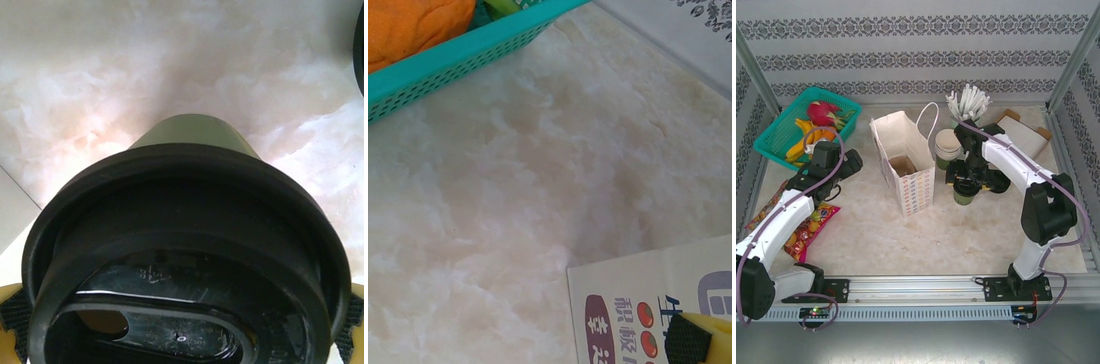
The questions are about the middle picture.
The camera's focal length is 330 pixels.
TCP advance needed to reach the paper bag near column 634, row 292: 9.7 centimeters
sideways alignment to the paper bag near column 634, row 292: 8.3 centimeters to the right
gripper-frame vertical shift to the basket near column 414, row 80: 5.4 centimeters up
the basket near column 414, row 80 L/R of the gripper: left
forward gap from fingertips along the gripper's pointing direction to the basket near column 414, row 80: 11.8 centimeters
